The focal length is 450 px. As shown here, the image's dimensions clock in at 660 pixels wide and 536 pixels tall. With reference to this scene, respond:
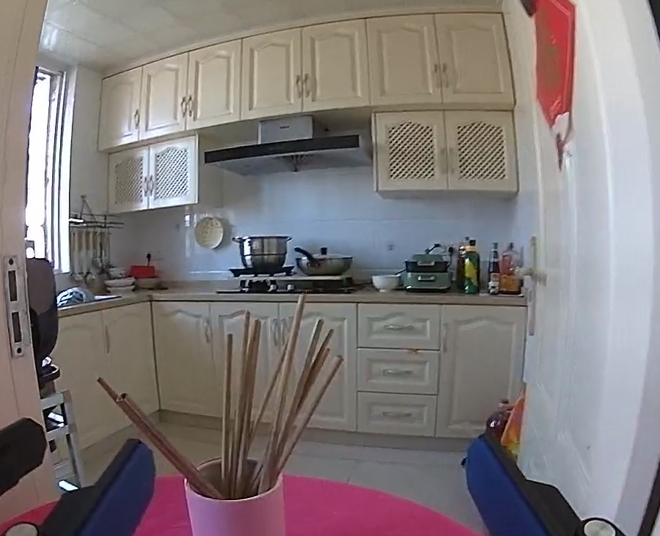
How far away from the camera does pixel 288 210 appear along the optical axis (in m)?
2.781

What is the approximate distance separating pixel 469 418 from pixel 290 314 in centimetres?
103.7

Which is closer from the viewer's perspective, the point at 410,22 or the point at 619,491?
the point at 619,491

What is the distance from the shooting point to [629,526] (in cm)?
35.7

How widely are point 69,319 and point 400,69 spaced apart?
6.768ft

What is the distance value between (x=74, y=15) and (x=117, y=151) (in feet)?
3.623

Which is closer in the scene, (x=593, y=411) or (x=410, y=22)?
(x=593, y=411)

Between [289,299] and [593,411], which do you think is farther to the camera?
[289,299]

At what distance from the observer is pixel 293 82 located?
2.381 metres

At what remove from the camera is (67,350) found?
1809mm

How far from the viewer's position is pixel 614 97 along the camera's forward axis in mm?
431

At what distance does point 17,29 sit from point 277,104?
201.9cm

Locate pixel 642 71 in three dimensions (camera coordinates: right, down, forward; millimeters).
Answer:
(315, -209, 346)

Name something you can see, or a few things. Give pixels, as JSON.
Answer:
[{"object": "chopsticks", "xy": [268, 395]}]

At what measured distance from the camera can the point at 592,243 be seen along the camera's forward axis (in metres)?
0.583

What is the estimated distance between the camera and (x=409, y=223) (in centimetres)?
257.6

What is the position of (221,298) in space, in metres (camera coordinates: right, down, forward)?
(-0.582, 0.155, 2.376)

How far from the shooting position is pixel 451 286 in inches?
90.97
